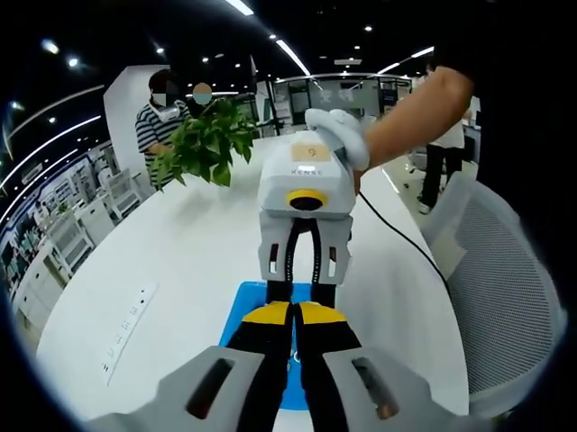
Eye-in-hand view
Along the depth axis, the surface at (243, 62) lies beyond the surface at (272, 262) by 3.35 m.
The surface at (353, 109) is at a depth of 5.04 m.
Measured from the camera, the closer of the surface at (235, 65) and the surface at (271, 110) is the surface at (271, 110).
Comparing the surface at (262, 144) and the surface at (323, 75), the smaller distance from the camera belongs to the surface at (262, 144).
